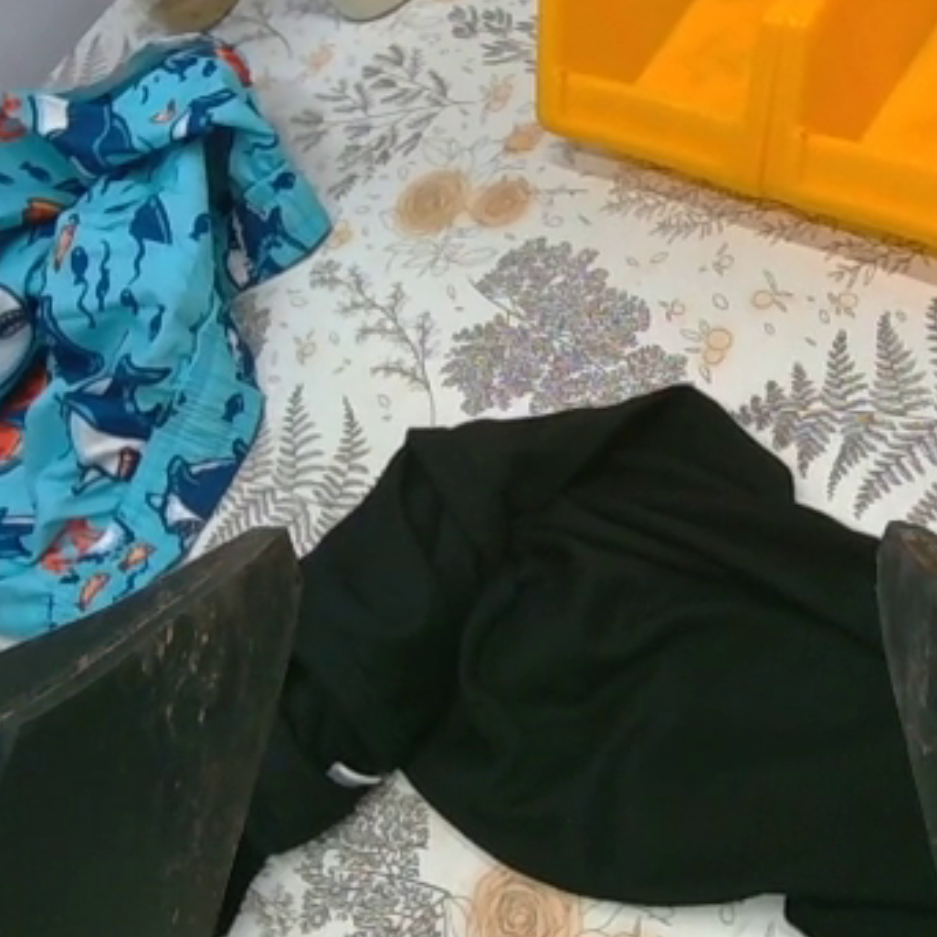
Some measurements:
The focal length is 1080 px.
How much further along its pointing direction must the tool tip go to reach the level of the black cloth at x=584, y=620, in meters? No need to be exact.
approximately 0.10 m
